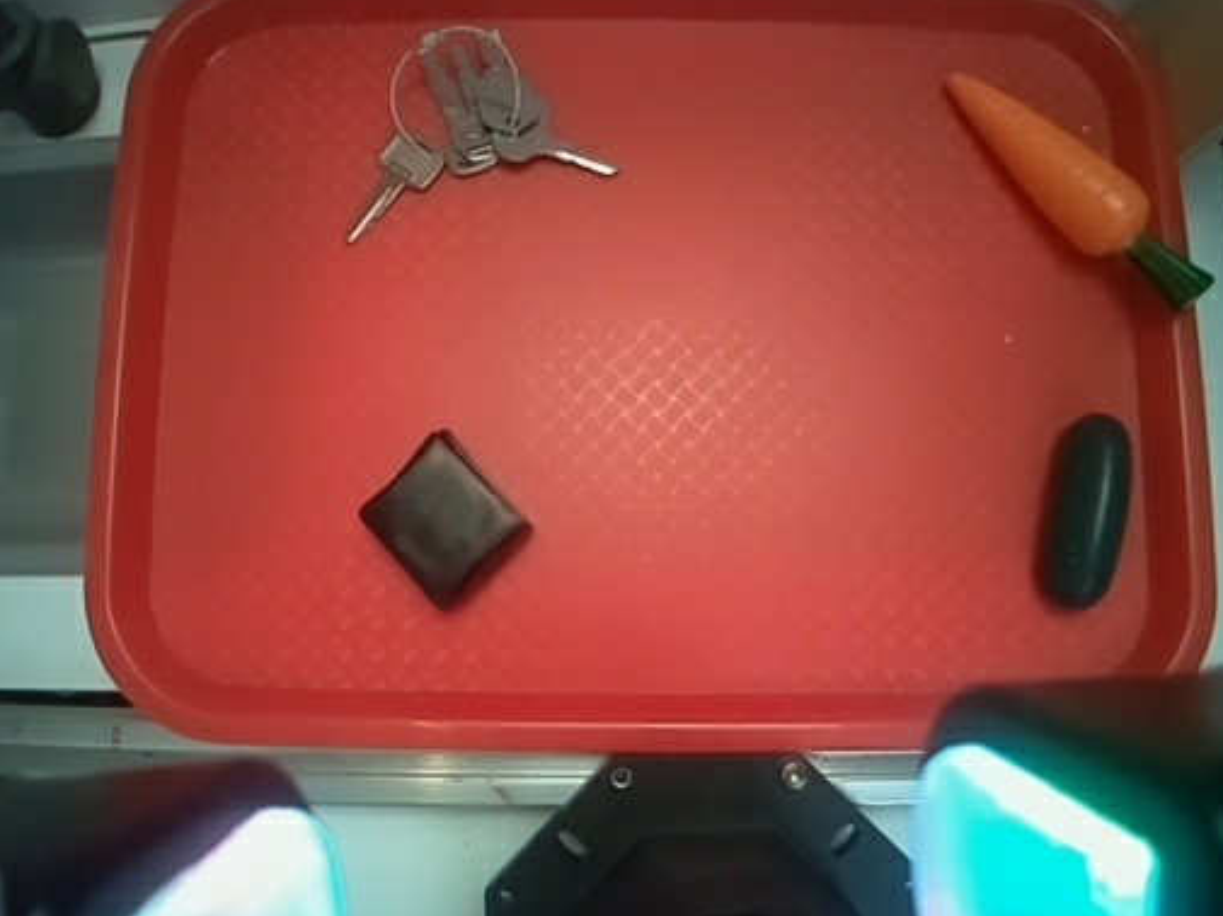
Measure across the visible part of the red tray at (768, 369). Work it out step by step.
Actual span: about 41.8 cm
Edges: (102, 353), (1195, 353)
Span in the image = 1195 - 102 = 1093 px
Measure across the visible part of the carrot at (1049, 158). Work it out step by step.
Actual span: about 12.3 cm
Edges: (967, 76), (1190, 299)
Span in the image = sqrt((1190 - 967)^2 + (299 - 76)^2) = 315 px
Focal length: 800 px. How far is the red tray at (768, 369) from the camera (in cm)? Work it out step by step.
Depth = focal length * actual span / span in the image = 800 * 41.8 / 1093 = 30.6 cm
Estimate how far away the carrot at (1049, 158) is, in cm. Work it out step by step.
Depth = focal length * actual span / span in the image = 800 * 12.3 / 315 = 31.2 cm
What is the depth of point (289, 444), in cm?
30.2
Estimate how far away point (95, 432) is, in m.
0.290
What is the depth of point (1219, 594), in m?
0.301
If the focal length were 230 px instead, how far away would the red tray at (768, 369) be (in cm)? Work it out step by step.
Depth = focal length * actual span / span in the image = 230 * 41.8 / 1093 = 8.8 cm
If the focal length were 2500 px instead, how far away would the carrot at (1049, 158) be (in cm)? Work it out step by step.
Depth = focal length * actual span / span in the image = 2500 * 12.3 / 315 = 97.6 cm
